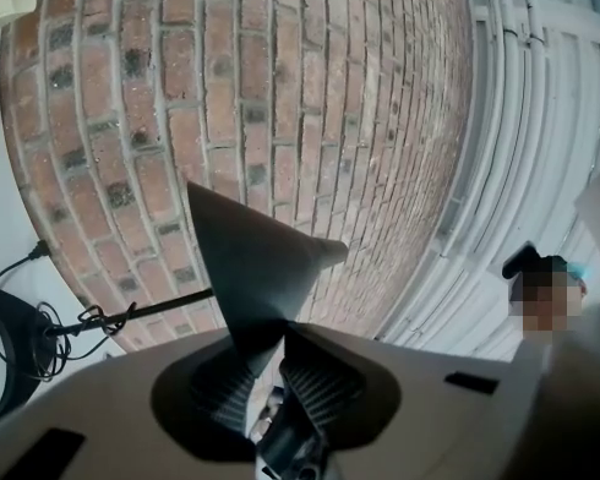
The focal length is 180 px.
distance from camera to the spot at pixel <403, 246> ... 99.1 centimeters.
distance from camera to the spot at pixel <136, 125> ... 16.6 centimeters.
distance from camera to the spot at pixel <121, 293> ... 25.4 centimeters.
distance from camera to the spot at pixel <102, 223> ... 19.0 centimeters.
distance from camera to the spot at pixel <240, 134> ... 26.3 centimeters.
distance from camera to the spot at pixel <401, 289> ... 158.4 centimeters.
